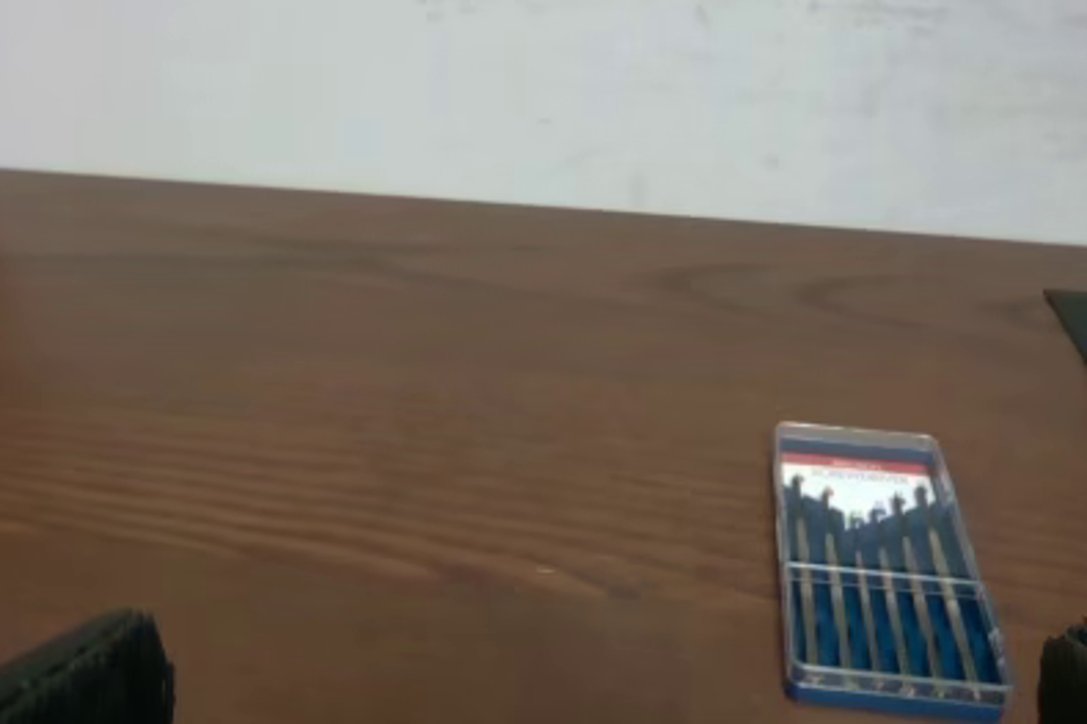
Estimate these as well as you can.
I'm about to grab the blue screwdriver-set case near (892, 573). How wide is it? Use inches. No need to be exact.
roughly 3 in
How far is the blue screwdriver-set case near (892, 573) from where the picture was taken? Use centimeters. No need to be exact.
Close to 32 cm.
